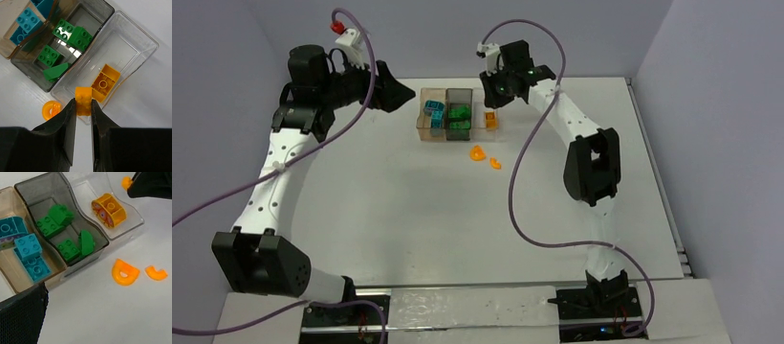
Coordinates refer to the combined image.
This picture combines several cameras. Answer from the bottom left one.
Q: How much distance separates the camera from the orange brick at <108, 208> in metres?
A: 0.517 m
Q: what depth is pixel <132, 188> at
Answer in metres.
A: 0.405 m
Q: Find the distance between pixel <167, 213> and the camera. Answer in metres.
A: 0.589 m
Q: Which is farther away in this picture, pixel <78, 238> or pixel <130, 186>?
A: Pixel <78, 238>
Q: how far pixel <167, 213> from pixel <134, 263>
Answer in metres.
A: 0.146 m
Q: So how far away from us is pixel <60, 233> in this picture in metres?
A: 0.525 m
